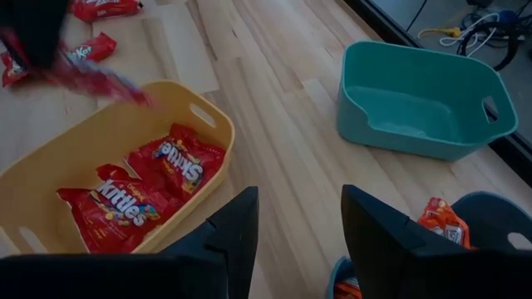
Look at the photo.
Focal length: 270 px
Would it be wrong to say the gripper is to the left of the red candy at (120, 210) in the wrist camera image?

yes

Ignoring the half of the frame that the red candy at (120, 210) is in, which half remains to look at, right or left?

right

